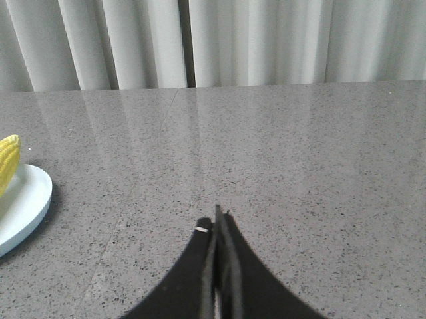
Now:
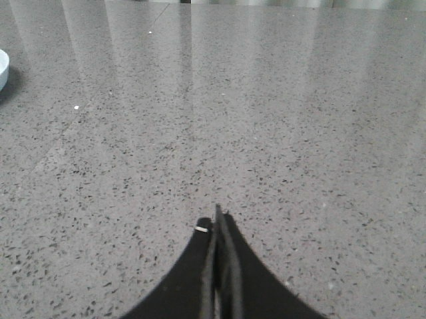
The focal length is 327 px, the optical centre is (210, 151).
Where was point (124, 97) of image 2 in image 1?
[148, 210]
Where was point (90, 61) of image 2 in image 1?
[116, 168]
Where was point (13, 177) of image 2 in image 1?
[68, 308]
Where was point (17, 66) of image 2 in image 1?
[55, 180]
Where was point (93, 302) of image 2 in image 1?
out of view
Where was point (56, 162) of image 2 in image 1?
[99, 289]
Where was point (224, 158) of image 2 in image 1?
hidden
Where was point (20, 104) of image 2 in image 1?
[63, 224]
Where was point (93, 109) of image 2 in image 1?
[124, 227]
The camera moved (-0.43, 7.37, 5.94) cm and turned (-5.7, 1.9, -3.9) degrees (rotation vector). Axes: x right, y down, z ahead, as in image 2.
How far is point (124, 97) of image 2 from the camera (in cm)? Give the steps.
Match in image 1: (148, 210)
Lens distortion: small
Corrected for the turn = (148, 210) rotated by (5.7, -1.9, 3.9) degrees = (135, 173)
Disparity in y = 173 - 97 = 76 px
Pixels from centre = 173 - 151 = 22 px
Depth = (focal length × move down - pixels from centre × move ahead) / disparity = (327 × 7.37 - 22 × 5.94) / 76 = (2409.99 - 130.68) / 76 = 2279.31 / 76 = 30.0 cm
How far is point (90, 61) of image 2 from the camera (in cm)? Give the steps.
Match in image 1: (116, 168)
Lens distortion: small
Corrected for the turn = (116, 168) rotated by (5.7, -1.9, 3.9) degrees = (104, 129)
Disparity in y = 129 - 61 = 68 px
Pixels from centre = 129 - 151 = -22 px
Depth = (focal length × move down - pixels from centre × move ahead) / disparity = (327 × 7.37 - (-22) × 5.94) / 68 = (2409.99 - (-130.68)) / 68 = 2540.67 / 68 = 37.4 cm
